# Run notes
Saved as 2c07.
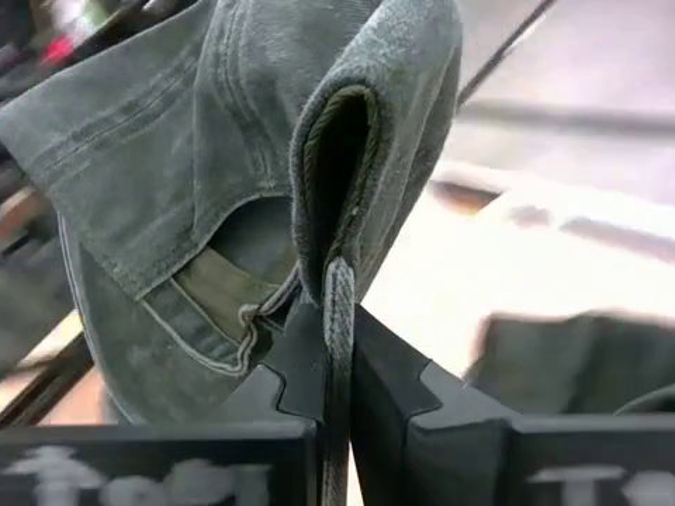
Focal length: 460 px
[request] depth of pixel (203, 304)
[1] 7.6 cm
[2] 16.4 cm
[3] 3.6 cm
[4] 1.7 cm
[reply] [2] 16.4 cm
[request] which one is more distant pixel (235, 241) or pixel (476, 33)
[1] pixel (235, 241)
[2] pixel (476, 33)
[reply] [2] pixel (476, 33)
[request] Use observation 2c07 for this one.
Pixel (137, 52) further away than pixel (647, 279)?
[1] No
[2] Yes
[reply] [1] No
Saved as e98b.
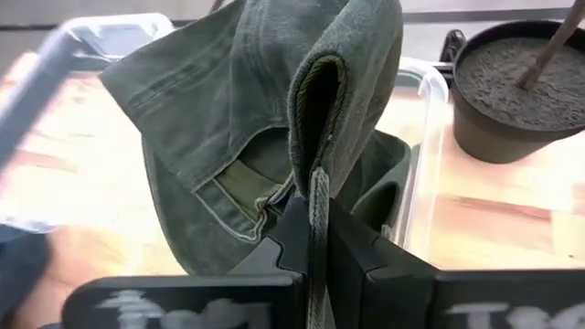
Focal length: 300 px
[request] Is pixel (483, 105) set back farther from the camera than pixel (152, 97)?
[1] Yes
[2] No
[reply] [1] Yes
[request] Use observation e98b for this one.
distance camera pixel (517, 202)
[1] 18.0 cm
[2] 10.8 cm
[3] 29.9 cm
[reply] [3] 29.9 cm
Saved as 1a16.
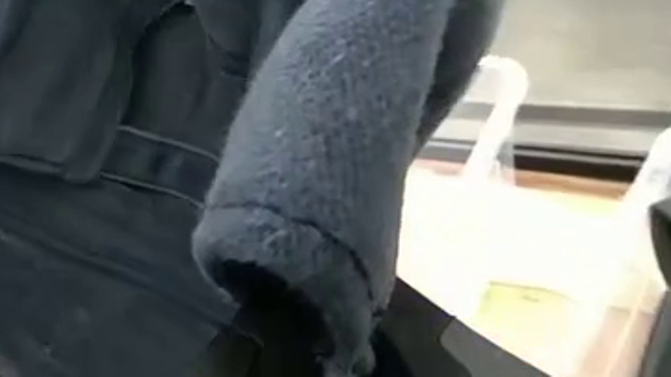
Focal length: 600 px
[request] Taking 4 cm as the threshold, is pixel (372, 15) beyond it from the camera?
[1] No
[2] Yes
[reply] [2] Yes
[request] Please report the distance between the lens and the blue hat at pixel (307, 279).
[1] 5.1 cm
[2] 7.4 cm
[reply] [2] 7.4 cm
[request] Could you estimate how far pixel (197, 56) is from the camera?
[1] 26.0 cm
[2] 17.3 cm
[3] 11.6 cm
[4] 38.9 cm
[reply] [2] 17.3 cm
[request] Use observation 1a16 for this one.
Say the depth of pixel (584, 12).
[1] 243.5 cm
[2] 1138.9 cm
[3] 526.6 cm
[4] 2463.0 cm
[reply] [1] 243.5 cm
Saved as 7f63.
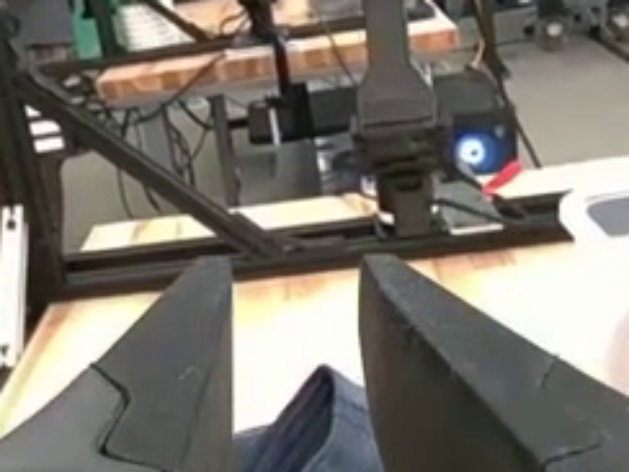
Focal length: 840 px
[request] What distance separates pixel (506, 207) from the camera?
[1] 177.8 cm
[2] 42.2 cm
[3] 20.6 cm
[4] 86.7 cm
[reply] [4] 86.7 cm
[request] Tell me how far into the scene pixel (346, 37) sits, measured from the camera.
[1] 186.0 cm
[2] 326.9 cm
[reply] [1] 186.0 cm
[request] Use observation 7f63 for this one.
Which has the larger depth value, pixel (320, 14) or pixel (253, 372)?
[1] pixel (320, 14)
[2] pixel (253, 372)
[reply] [1] pixel (320, 14)
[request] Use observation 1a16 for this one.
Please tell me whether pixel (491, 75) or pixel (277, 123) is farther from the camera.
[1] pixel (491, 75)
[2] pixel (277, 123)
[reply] [1] pixel (491, 75)
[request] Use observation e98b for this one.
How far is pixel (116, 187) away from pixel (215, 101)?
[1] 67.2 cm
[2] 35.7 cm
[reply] [2] 35.7 cm
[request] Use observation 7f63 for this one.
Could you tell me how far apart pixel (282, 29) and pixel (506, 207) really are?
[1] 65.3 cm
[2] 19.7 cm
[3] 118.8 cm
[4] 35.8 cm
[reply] [3] 118.8 cm
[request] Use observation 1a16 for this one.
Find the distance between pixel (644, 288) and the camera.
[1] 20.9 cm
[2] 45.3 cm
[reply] [2] 45.3 cm
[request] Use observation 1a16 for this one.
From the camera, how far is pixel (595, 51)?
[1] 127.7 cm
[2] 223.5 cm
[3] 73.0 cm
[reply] [2] 223.5 cm
